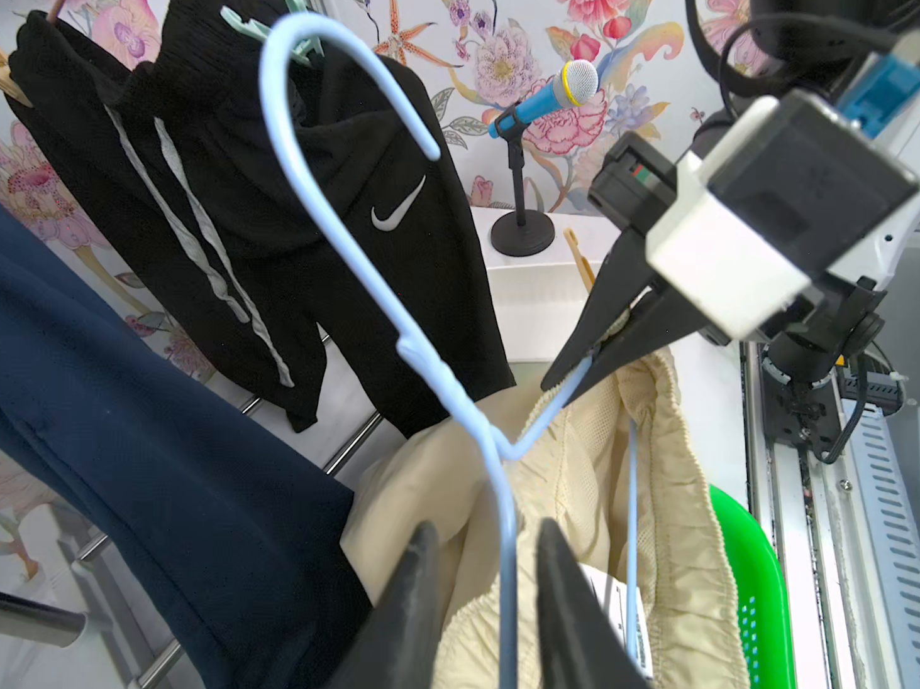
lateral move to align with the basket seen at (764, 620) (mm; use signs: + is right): +187
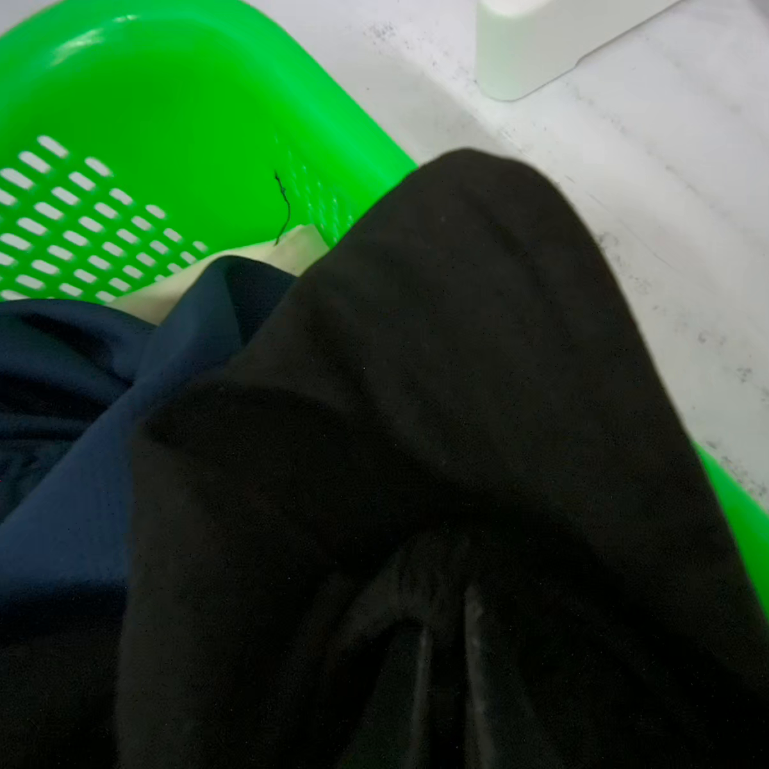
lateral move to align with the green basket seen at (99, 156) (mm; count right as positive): -119
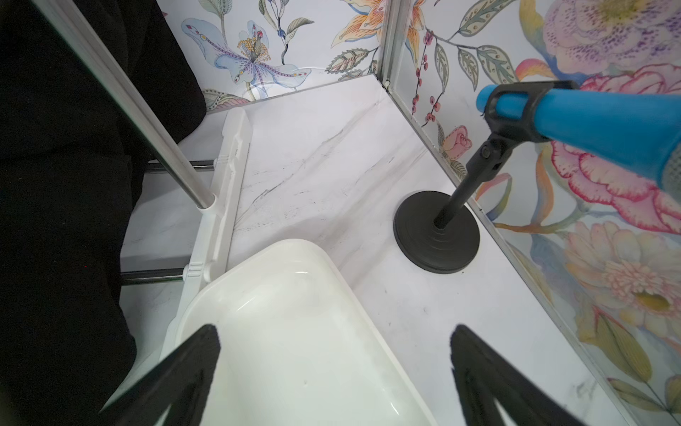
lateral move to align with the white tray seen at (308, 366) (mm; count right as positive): -27
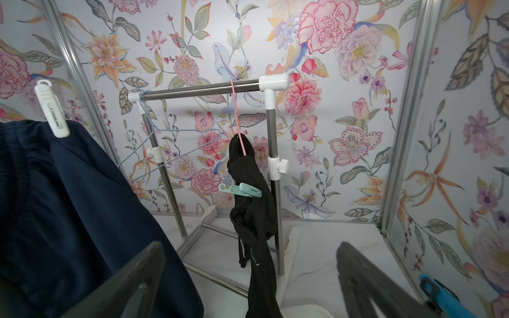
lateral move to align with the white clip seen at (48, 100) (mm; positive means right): -234
